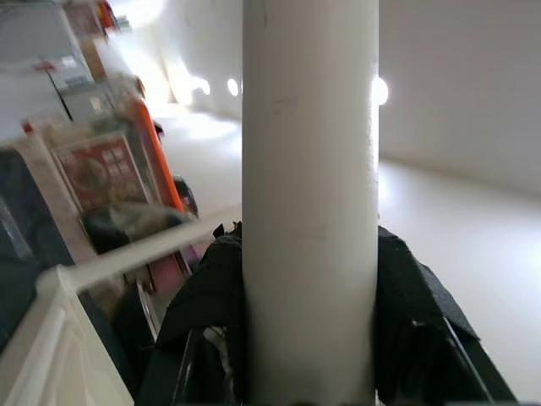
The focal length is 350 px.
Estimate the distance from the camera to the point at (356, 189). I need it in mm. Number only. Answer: 64
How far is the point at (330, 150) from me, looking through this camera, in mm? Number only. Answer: 62
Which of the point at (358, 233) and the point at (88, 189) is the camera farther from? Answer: point at (88, 189)
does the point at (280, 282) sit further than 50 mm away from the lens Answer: Yes
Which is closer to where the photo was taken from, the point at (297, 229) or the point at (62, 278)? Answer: point at (297, 229)
